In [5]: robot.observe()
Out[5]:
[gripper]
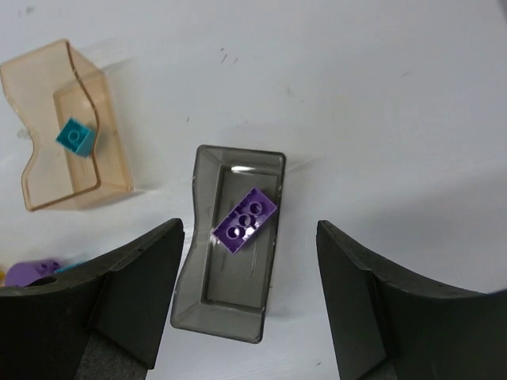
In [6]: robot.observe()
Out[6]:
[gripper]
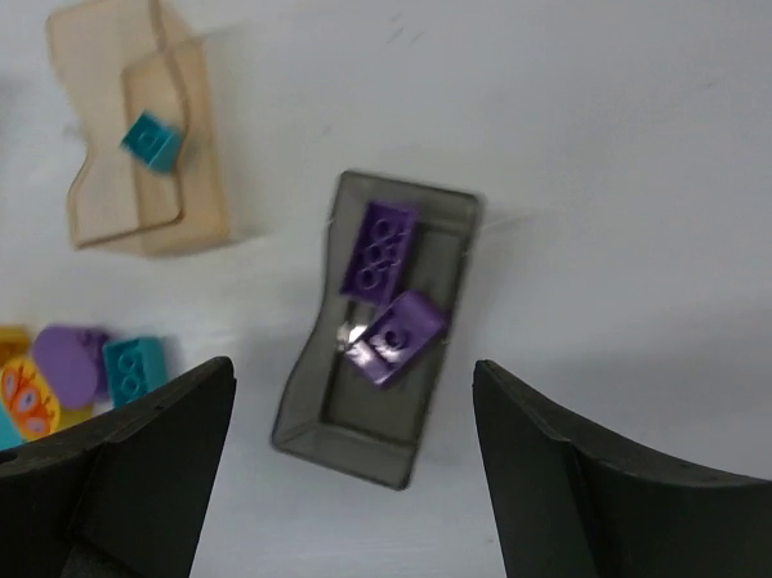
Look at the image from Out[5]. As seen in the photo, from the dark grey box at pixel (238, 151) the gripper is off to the right.
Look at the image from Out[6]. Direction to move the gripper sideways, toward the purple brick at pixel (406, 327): right.
